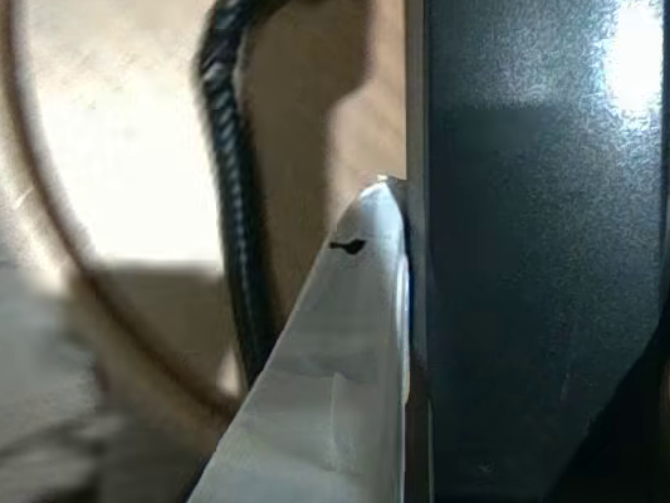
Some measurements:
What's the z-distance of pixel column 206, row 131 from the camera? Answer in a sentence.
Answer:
I'd say 33.5 cm.
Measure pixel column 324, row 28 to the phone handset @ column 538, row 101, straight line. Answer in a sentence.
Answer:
I'd say 26.6 cm.
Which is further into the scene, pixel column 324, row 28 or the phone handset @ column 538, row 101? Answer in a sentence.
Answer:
Pixel column 324, row 28 lies farther out.
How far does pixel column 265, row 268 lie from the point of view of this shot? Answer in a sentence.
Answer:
The depth is 33.7 cm.
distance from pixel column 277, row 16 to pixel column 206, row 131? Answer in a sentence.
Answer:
I'd say 5.5 cm.
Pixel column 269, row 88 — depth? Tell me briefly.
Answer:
Maybe 33.9 cm.
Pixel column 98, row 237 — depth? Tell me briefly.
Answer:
Close to 32.4 cm.
